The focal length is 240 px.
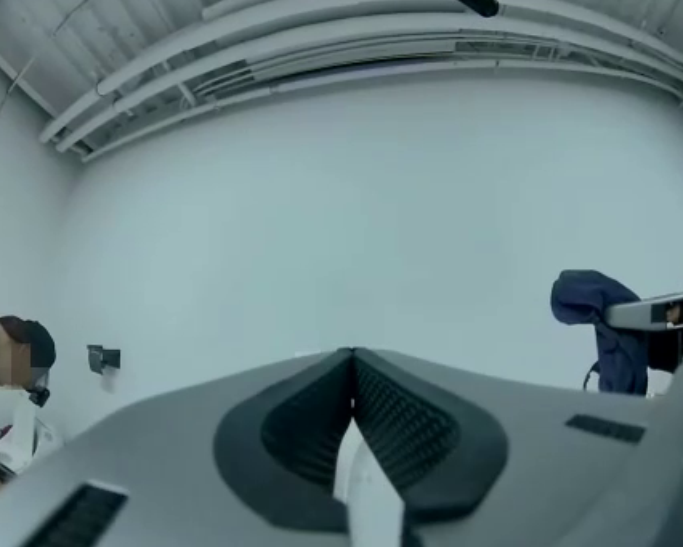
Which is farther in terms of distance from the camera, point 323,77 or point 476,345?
point 323,77

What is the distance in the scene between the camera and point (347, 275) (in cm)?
88.4

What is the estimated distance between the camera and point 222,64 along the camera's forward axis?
885 mm

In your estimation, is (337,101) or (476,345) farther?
(337,101)

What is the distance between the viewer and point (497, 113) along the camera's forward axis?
921 mm

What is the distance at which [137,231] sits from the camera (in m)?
1.103

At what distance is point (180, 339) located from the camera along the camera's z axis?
93.5 cm

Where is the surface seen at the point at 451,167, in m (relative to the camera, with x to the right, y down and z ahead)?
(0.472, -0.440, 0.904)

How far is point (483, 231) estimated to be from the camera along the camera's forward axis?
2.725ft

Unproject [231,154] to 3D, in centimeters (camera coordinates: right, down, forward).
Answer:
(-58.7, -60.6, 110.6)

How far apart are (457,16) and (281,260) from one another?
1429 millimetres

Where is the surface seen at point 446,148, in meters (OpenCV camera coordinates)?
(0.474, -0.548, 0.927)

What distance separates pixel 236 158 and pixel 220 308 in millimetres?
753

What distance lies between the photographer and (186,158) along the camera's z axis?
1.162 metres

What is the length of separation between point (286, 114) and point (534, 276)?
1.402 meters

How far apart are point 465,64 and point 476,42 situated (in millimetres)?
286

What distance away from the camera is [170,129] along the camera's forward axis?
125.5cm

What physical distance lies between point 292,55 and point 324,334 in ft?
4.584

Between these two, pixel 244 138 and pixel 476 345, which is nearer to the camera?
pixel 476 345

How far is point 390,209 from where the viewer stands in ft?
2.985

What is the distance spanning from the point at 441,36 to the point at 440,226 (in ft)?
3.559
